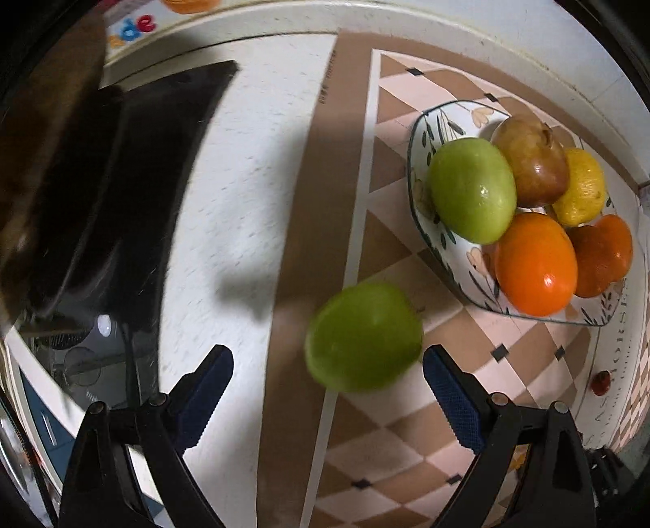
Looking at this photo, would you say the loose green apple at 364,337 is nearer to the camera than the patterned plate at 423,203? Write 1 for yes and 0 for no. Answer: 1
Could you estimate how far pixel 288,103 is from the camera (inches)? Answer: 6.6 inches
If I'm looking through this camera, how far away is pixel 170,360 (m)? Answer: 0.158 metres
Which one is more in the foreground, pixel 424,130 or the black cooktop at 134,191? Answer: Pixel 424,130
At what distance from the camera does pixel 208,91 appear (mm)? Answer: 169 millimetres
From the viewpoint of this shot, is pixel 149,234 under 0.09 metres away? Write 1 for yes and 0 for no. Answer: 0
